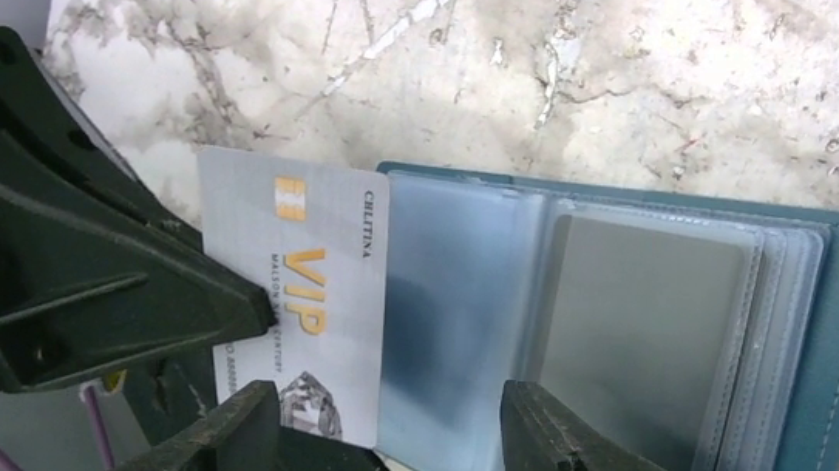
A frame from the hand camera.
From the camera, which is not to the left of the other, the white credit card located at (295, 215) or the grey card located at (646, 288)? The grey card
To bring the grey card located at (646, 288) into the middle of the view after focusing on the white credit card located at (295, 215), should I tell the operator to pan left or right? Right
